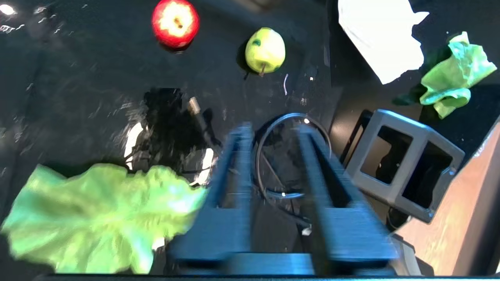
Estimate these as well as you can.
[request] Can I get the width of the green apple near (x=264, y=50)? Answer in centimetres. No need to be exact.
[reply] approx. 4cm
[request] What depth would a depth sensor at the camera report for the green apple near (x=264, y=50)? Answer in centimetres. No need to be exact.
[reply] approx. 21cm
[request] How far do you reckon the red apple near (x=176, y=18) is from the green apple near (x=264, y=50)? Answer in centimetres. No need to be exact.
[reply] approx. 7cm
